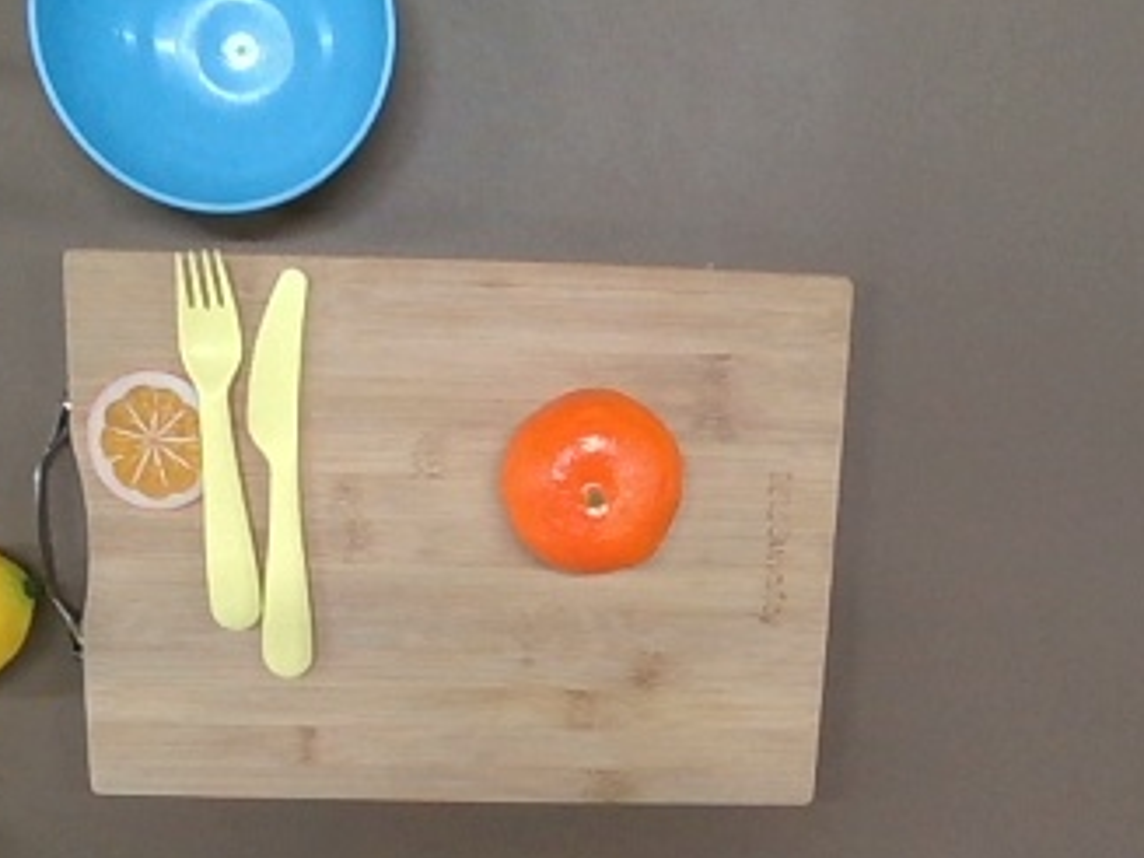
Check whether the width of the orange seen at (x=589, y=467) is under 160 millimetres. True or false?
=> True
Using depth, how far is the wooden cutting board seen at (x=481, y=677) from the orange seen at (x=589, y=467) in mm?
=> 121
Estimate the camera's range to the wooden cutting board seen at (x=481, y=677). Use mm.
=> 606
